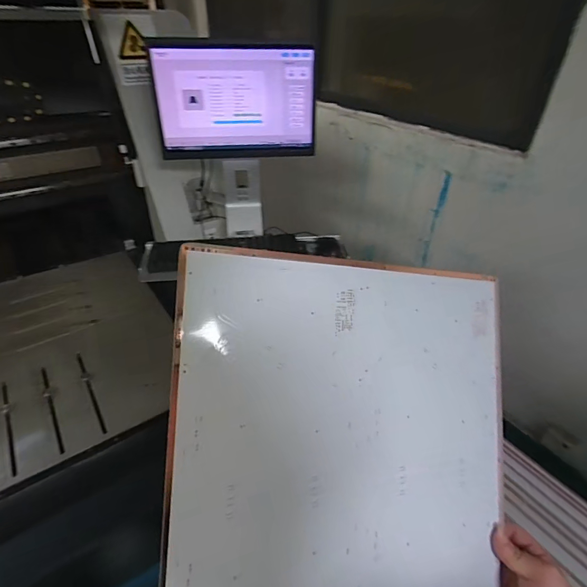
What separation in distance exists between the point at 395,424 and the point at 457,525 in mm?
131

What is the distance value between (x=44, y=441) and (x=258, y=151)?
899 mm

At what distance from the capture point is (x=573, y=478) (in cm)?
130.0

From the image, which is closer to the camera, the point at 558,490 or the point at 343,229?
the point at 558,490

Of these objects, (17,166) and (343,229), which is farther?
(343,229)

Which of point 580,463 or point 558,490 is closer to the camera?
point 558,490

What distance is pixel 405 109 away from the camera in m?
1.745

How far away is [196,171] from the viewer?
1.302 m

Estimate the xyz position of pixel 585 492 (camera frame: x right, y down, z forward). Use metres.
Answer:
(0.977, 0.666, 1.284)

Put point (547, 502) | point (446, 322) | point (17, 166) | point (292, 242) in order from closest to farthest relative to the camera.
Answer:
point (446, 322), point (547, 502), point (292, 242), point (17, 166)

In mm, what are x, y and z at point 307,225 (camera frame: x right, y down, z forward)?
(81, -392, 2214)

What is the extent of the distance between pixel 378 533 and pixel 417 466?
0.072 metres

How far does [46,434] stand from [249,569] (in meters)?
0.652

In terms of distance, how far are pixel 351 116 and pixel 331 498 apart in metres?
1.755

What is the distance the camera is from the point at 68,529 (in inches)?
24.92

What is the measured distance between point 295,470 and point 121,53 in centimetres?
132.6

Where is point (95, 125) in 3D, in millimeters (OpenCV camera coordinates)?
(-743, -629, 1437)

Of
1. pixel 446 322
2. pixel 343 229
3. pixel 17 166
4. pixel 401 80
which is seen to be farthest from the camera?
pixel 343 229

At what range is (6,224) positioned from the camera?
142.7cm

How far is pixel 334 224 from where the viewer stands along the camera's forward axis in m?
2.057

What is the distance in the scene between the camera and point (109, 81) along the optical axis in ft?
3.852

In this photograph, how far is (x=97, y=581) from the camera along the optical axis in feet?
2.121

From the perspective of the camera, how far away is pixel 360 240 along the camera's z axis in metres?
1.951
